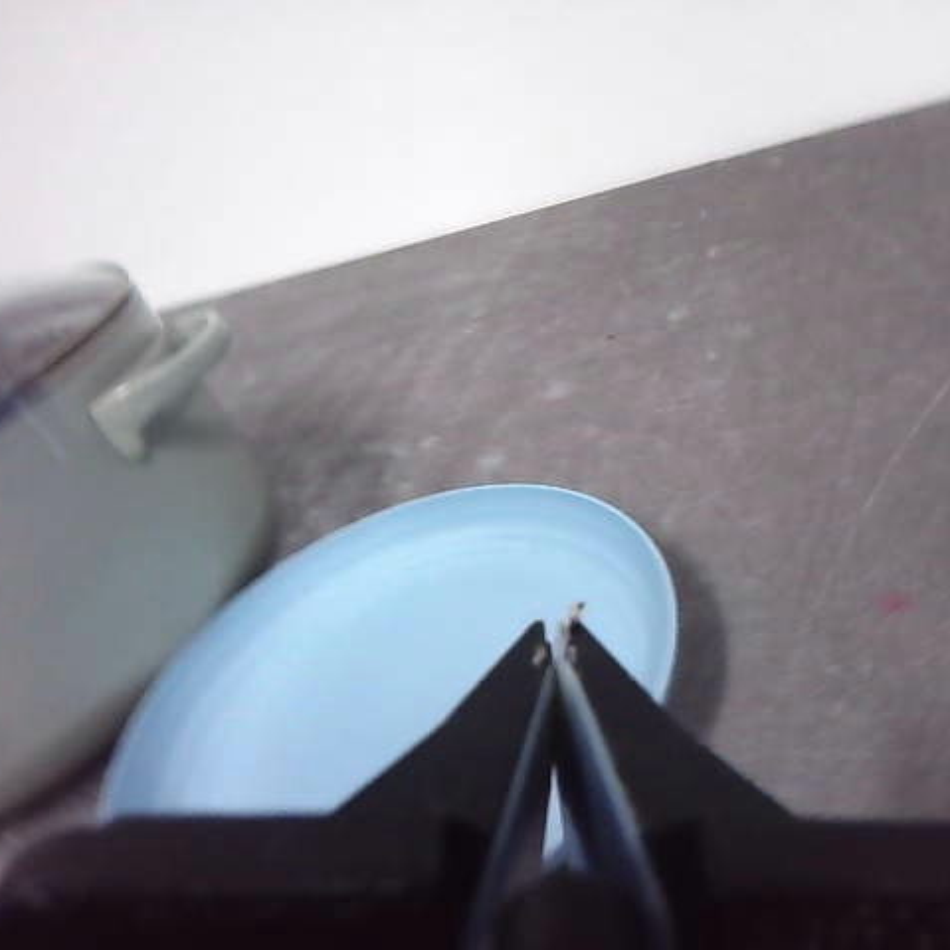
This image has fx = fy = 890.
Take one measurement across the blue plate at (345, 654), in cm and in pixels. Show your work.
Real size ≈ 20.0 cm
Edge pixels: (121, 738), (662, 558)
Size in the image = √((662 − 121)² + (738 − 558)²) = 570 px
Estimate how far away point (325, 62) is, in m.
0.744
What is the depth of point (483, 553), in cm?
36.9
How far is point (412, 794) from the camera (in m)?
0.082
